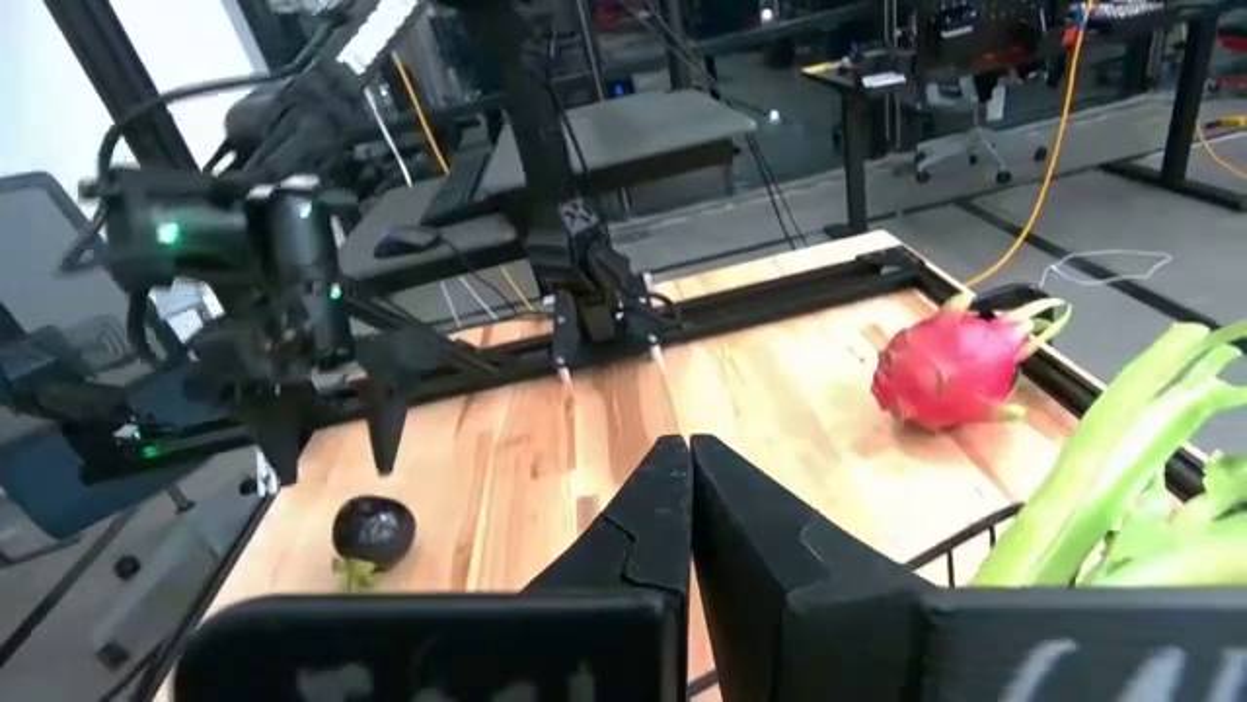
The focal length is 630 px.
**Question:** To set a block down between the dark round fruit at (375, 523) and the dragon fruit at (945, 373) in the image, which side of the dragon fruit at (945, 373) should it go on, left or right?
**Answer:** Left

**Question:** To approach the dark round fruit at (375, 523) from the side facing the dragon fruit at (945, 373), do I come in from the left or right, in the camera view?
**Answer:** Right

